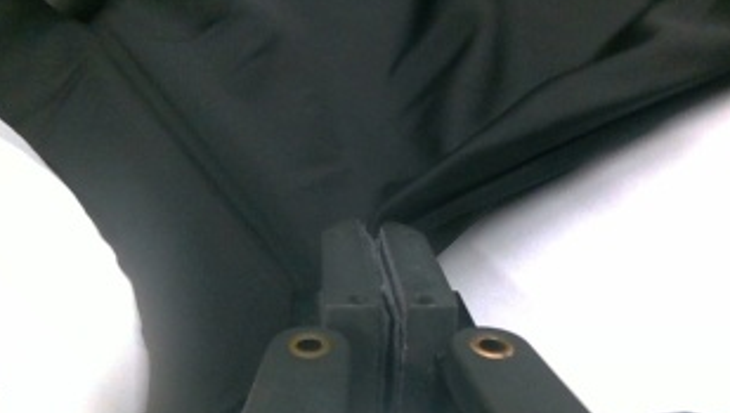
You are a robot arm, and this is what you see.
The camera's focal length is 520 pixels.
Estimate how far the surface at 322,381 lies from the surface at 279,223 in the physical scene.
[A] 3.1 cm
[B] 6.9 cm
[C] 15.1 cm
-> B
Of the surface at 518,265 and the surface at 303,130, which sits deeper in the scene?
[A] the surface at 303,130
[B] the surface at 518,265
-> A
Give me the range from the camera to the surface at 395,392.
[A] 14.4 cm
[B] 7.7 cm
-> B
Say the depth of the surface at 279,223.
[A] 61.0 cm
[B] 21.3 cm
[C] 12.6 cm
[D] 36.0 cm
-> C
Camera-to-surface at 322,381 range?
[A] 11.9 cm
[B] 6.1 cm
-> B
